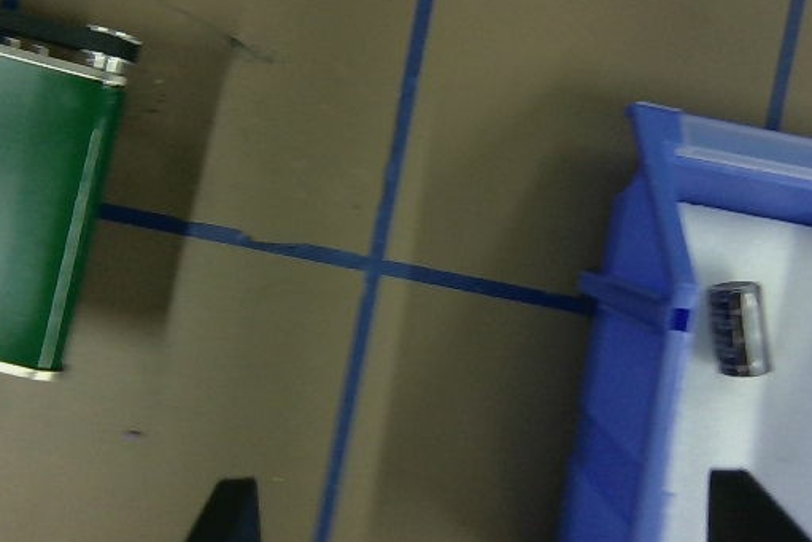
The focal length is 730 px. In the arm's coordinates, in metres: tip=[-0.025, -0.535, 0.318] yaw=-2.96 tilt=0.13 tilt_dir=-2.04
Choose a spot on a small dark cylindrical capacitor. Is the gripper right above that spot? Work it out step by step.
Small dark cylindrical capacitor: at (734, 317)
Where the gripper would land: (405, 313)
Error right in the image ≈ 0.201 m
Error up in the image ≈ -0.002 m
Image right, in the arm's axes = (cos(yaw), sin(yaw)) = (cos(-2.96), sin(-2.96)) = (-0.984, -0.181)
Image up, in the arm's axes = (-sin(yaw), cos(yaw)) = (0.181, -0.984)
Move = error right · image right + error up · image up = 0.201 · (-0.984, -0.181) + (-0.002) · (0.181, -0.984) = (-0.198, -0.034) m
New position = tip + move = (-0.025, -0.535) + (-0.198, -0.034) = (-0.223, -0.569) m
Length of the move = √((-0.198)² + (-0.034)²) = 0.201 m
Lined up (within 0.02 m)? 0.201 ≥ 0.02, so no
